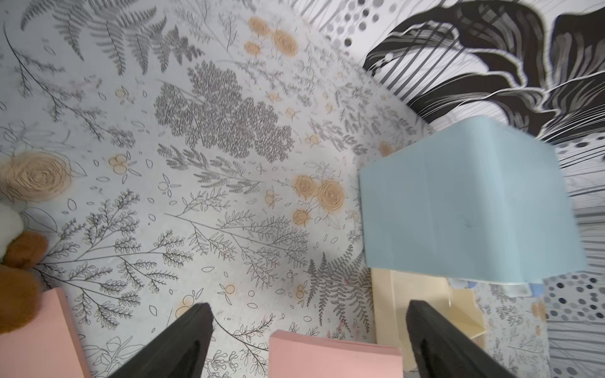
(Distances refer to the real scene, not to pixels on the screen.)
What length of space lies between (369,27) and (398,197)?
0.261 m

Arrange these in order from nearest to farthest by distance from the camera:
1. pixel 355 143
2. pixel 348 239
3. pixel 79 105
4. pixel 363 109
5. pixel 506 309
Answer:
pixel 79 105 → pixel 348 239 → pixel 355 143 → pixel 363 109 → pixel 506 309

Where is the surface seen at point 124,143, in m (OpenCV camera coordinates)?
(-0.174, -0.041, 0.203)

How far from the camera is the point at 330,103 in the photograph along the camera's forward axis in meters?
0.328

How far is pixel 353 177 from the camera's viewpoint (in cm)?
31.8

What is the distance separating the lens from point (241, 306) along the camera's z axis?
21.8 cm

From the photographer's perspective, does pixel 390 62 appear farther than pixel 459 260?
Yes

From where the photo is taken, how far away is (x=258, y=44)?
293 millimetres

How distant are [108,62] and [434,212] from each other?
1.147ft

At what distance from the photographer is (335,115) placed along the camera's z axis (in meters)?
0.328

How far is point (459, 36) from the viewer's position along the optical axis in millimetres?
312

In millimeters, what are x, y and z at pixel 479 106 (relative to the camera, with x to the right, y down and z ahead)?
(321, -145, 394)

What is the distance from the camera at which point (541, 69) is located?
0.320 m

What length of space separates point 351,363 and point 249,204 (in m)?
0.172

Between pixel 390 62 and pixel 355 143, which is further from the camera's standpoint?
pixel 390 62

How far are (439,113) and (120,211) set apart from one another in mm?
517

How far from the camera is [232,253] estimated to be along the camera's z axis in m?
0.224
